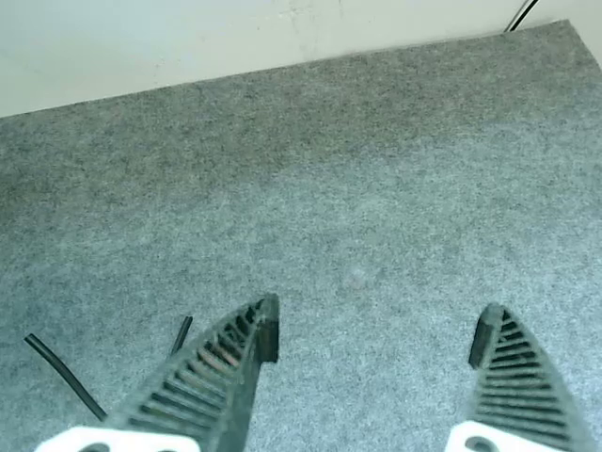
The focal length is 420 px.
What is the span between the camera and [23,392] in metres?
0.270

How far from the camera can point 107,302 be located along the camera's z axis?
29.7 cm

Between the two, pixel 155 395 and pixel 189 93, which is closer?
pixel 155 395

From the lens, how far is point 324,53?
392 millimetres

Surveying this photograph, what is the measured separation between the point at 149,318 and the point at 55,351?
0.201 feet

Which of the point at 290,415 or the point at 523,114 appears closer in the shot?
the point at 290,415

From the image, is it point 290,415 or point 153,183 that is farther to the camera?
point 153,183

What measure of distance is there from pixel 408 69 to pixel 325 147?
119 mm

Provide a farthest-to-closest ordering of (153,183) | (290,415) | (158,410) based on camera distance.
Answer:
(153,183)
(290,415)
(158,410)

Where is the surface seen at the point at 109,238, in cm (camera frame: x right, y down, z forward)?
(-15.1, 0.9, 31.5)

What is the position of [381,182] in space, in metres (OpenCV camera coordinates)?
(0.056, -0.037, 0.352)

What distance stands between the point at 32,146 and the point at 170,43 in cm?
13.8

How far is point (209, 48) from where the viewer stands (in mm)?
352

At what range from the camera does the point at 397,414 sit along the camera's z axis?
11.17 inches

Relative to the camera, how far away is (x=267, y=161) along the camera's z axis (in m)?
0.351

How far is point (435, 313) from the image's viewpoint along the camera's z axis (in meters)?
0.312

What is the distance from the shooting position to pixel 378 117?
1.237 feet

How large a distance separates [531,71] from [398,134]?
6.25 inches

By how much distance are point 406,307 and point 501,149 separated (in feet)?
0.560

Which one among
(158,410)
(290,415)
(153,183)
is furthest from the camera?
(153,183)

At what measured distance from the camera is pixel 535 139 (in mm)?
380

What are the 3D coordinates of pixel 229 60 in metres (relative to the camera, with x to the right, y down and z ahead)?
(-0.074, -0.143, 0.369)

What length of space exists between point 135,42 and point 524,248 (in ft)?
1.124
